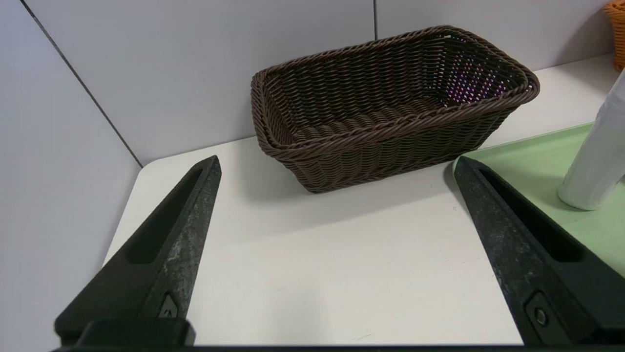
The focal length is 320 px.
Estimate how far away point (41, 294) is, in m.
0.297
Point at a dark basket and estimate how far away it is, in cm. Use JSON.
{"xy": [390, 103], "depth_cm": 48.4}
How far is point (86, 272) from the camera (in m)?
0.357
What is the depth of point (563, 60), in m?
0.504
